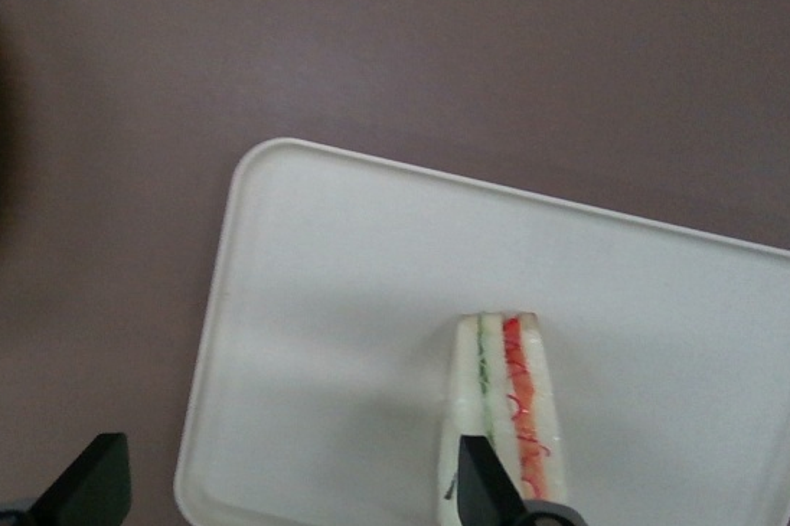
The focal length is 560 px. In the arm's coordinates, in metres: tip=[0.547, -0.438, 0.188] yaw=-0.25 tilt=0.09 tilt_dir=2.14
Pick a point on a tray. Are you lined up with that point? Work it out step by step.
Tray: pixel (353, 255)
Going straight down, the gripper lands at: (339, 314)
Gap right in the image ~ 0.009 m
Gap up in the image ~ 0.037 m
Image right, in the arm's axes = (cos(yaw), sin(yaw)) = (cos(-0.25), sin(-0.25)) = (0.969, -0.247)
Image up, in the arm's axes = (-sin(yaw), cos(yaw)) = (0.247, 0.969)
Move = gap right * image right + gap up * image up = 0.009 * (0.969, -0.247) + 0.037 * (0.247, 0.969) = (0.018, 0.034) m
Goal = tip + move = (0.547, -0.438) + (0.018, 0.034) = (0.565, -0.404) m
Length of the move = sqrt(0.018**2 + 0.034**2) = 0.038 m
Lined up (within 0.02 m)? 0.038 >= 0.02, so no
